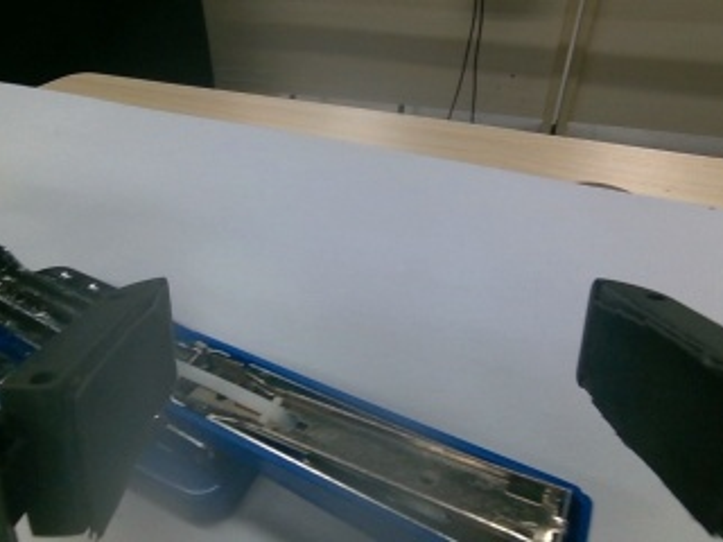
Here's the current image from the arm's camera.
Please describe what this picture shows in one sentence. The picture shows an opened blue stapler with a metal interior lying on a white surface, with the two dark fingers of a gripper visible at the left and right.
Find the depth of the stapler at column 328, row 434. About 11.7cm from the camera.
I want to know how far the spot at pixel column 269, row 204 is from the camera. It's roughly 26.1cm from the lens.
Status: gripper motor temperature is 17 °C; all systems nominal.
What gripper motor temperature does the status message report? The reported gripper motor temperature is 17 °C.
How distant is the stapler at column 328, row 434 from the spot at pixel column 337, row 477? Around 1.0cm.
